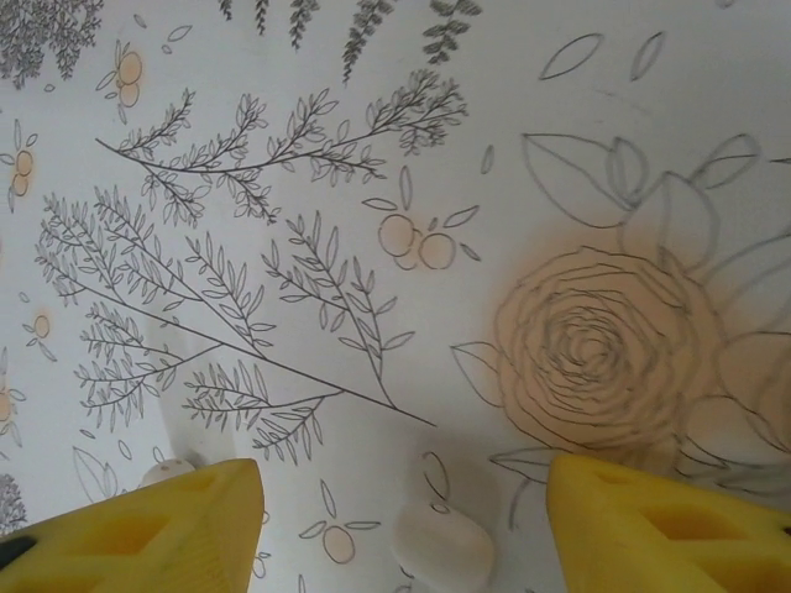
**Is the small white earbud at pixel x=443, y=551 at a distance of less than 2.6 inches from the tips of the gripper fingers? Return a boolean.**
True

